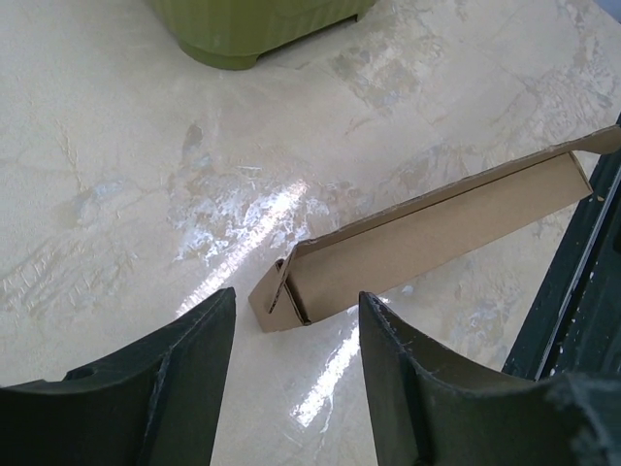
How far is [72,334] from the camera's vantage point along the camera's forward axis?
0.25m

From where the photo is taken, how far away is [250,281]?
11.50 inches

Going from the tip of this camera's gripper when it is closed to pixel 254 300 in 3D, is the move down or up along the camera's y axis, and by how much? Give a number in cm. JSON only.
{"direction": "down", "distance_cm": 2.3}

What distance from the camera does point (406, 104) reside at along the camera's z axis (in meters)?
0.38

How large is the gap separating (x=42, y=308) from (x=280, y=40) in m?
0.28

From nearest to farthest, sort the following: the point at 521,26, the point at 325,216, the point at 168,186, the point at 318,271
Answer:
the point at 318,271
the point at 168,186
the point at 325,216
the point at 521,26

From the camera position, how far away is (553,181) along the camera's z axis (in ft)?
0.72

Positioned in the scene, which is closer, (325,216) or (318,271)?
(318,271)

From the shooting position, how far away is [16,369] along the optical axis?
239mm

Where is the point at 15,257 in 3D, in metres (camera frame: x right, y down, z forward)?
(-0.207, 0.015, 0.257)

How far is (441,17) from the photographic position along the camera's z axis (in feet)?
1.42

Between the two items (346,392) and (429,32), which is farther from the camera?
(429,32)

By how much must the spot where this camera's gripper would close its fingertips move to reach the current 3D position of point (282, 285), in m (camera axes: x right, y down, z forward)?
(-0.007, -0.003, 0.018)

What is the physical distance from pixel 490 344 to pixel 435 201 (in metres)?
0.20

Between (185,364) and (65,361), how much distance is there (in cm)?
21.5

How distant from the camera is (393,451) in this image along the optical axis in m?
0.08

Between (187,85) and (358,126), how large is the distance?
0.16 meters

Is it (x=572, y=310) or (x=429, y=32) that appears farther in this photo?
(x=429, y=32)

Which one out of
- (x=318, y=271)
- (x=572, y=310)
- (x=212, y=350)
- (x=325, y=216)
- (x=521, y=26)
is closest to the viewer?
(x=212, y=350)

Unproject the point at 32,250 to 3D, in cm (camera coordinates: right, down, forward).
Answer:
(-19.8, 1.0, 26.0)

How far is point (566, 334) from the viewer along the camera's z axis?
348 mm

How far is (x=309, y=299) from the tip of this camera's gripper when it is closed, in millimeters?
18

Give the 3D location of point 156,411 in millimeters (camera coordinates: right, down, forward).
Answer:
(-31, 34, 72)

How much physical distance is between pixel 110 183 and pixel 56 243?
0.185ft

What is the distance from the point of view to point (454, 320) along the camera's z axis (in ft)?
1.07

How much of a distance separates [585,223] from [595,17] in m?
0.32

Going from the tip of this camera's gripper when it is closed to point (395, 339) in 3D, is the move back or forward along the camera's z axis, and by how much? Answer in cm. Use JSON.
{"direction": "back", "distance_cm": 5.4}
